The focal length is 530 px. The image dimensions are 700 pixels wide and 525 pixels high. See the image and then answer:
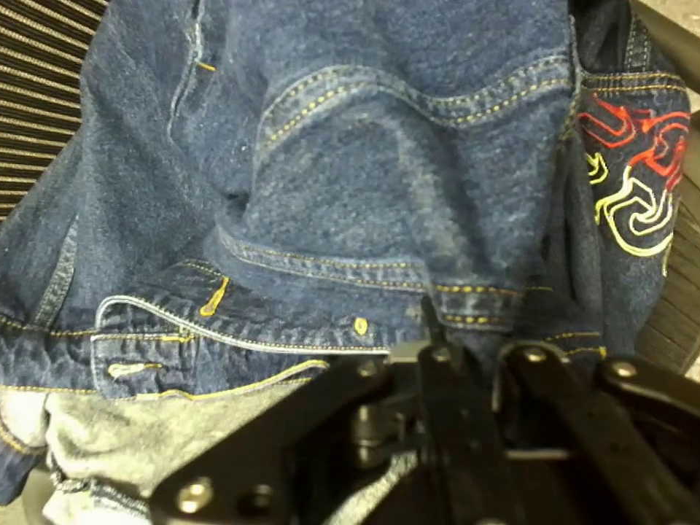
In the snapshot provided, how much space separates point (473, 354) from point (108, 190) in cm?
27.5

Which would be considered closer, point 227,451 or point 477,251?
point 227,451

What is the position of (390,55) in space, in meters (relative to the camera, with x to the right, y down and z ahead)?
(0.013, -0.066, 0.171)

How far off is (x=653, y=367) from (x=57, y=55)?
0.34m

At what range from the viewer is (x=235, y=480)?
88 millimetres

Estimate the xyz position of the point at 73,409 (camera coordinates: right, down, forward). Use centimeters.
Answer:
(-16.7, 8.9, 32.5)

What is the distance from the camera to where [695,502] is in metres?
0.07

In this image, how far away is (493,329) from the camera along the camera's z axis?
0.14 metres

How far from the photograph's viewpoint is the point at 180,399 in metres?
0.34

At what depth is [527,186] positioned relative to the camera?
0.516ft

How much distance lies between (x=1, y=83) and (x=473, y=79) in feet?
0.87

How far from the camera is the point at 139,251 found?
34.5 cm

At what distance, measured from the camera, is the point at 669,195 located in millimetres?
291

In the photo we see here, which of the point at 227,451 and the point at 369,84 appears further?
the point at 369,84

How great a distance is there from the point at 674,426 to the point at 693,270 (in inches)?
12.22

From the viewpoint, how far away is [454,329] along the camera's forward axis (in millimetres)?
150

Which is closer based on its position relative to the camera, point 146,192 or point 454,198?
point 454,198

